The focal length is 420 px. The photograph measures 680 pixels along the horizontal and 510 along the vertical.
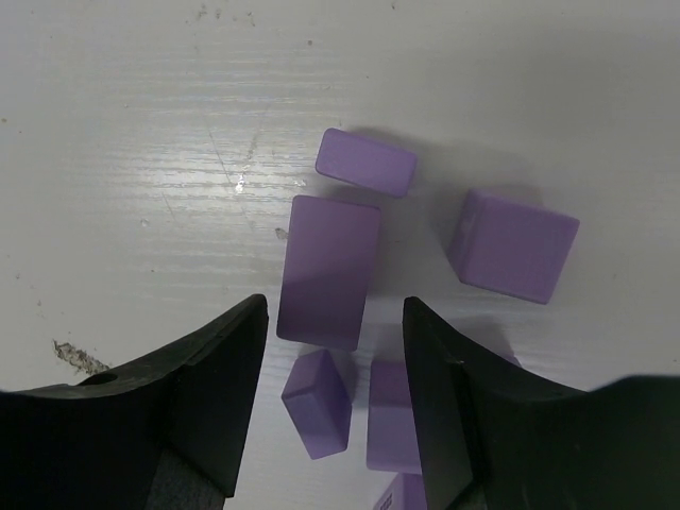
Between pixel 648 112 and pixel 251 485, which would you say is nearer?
pixel 648 112

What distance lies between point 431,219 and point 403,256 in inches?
0.72

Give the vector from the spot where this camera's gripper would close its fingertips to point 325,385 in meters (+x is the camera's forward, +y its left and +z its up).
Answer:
(0.009, 0.003, -0.031)

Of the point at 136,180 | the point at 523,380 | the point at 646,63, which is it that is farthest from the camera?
the point at 136,180

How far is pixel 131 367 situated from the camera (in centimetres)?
8.3

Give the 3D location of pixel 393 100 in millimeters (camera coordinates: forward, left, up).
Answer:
(150, -16, 55)

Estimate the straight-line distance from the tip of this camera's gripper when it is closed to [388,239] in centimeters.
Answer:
3.5

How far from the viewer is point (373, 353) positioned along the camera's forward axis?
0.574 feet

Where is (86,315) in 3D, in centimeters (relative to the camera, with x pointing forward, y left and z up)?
(18.3, 11.7, -2.8)

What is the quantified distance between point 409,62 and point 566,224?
0.252ft

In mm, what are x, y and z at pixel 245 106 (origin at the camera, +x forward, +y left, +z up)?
(156, 39, 54)

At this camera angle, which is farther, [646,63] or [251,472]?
[251,472]

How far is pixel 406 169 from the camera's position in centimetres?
12.7

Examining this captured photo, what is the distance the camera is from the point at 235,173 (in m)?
0.162

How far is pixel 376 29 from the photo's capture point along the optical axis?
145 millimetres

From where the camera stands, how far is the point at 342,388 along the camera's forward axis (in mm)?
175

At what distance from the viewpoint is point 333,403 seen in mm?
157

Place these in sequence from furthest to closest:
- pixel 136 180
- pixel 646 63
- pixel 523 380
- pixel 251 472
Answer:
pixel 251 472 → pixel 136 180 → pixel 646 63 → pixel 523 380

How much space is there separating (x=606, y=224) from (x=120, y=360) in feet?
0.691

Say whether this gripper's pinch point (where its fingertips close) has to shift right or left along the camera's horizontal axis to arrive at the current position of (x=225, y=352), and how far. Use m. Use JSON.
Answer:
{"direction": "left", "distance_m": 0.024}

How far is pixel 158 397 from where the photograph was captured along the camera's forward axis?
0.067 m

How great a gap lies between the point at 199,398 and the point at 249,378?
40 mm

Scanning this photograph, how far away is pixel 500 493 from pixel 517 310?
11.5cm

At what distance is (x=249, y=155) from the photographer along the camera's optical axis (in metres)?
0.160

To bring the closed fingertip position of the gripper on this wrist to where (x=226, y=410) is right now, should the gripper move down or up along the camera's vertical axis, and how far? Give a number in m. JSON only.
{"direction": "down", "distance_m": 0.020}

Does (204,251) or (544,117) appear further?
(204,251)

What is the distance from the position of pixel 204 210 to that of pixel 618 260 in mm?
162
